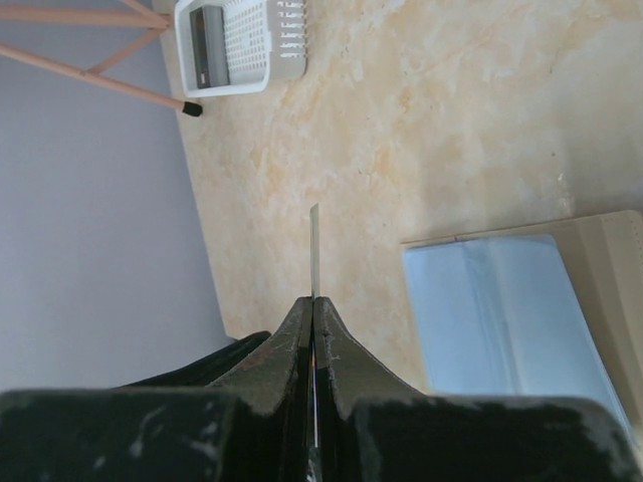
farther object (point column 150, row 359 | point column 633, row 128): Point column 150, row 359.
point column 594, row 325 vs point column 25, row 136 nearer: Point column 594, row 325.
closer: point column 26, row 44 or point column 440, row 243: Point column 440, row 243.
point column 91, row 262 distance from lens: 746 mm.
3D distance between point column 633, row 128 and point column 440, row 243: 118 mm.
Euclidean distance point column 26, row 44 to point column 25, row 136: 160 mm.
straight-line distance point column 150, row 359 to point column 91, row 262: 198 mm.
